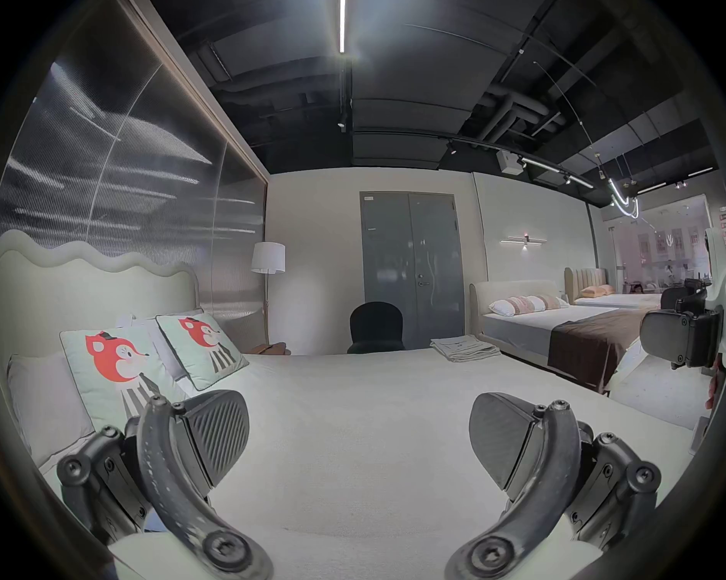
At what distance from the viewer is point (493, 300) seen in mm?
2693

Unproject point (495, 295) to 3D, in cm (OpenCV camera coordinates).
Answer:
(185.3, 7.6, 271.3)

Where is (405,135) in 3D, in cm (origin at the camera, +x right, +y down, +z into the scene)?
(52.0, -188.4, 219.1)

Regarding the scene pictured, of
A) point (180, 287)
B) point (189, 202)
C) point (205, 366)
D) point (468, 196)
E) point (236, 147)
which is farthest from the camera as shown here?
point (468, 196)

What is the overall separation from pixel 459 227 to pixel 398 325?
6.417 ft

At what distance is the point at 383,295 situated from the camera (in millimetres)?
2880

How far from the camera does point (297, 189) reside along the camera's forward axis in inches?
111.97

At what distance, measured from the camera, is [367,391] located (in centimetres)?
76.2

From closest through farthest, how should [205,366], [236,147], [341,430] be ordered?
[341,430] < [205,366] < [236,147]

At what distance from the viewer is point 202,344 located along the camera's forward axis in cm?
82.4

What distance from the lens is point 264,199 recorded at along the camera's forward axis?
278.6 cm

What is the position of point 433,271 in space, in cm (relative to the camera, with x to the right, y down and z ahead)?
(98.6, -26.0, 293.0)

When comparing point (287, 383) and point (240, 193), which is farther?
point (240, 193)

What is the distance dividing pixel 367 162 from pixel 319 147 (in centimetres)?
81.0

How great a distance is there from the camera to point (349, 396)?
73.0 centimetres

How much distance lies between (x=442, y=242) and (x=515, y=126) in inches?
116.39

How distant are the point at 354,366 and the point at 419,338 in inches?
79.87

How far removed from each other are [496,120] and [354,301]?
11.496ft

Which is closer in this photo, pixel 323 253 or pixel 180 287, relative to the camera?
pixel 180 287

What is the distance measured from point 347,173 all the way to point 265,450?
3.244 metres

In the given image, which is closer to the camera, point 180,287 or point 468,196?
point 180,287

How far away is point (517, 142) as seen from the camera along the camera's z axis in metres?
2.908

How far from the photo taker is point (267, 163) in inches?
112.12
